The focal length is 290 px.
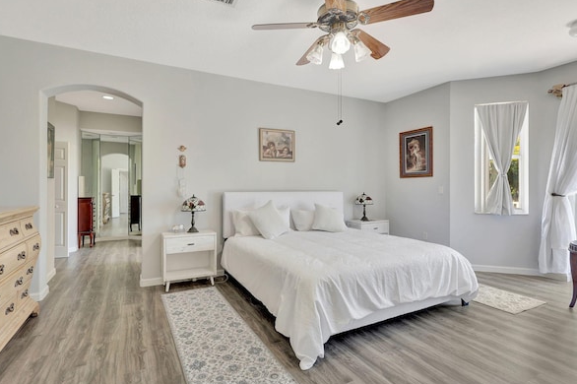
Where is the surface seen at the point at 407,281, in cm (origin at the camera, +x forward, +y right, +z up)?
(252, 104, -78)

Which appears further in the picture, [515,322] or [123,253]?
[123,253]

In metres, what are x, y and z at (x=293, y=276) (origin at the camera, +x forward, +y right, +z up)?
(2.24, 0.04, -0.66)

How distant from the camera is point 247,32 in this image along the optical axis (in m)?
2.96

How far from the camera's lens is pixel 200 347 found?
2.22 meters

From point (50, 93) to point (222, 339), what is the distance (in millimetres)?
3370

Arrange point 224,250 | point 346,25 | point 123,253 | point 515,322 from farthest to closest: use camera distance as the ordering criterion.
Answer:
point 123,253
point 224,250
point 515,322
point 346,25

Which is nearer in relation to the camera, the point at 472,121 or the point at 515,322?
the point at 515,322

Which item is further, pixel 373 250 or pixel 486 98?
pixel 486 98

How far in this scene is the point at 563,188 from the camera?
374 centimetres

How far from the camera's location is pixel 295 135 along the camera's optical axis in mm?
4706

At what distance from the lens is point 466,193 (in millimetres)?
4377

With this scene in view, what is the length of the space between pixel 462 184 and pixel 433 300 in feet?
7.65

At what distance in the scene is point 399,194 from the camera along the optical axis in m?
5.31

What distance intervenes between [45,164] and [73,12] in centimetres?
176

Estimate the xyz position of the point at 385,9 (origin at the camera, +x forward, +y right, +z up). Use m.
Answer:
(2.07, 0.68, 1.29)

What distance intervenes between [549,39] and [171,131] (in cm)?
448

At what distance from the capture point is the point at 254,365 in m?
1.98

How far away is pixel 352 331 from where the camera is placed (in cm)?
251

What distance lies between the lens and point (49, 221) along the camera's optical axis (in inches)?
154

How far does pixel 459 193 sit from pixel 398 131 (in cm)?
157

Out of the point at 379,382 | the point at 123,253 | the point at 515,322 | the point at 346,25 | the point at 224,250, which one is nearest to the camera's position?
the point at 379,382

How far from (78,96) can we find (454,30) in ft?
18.9
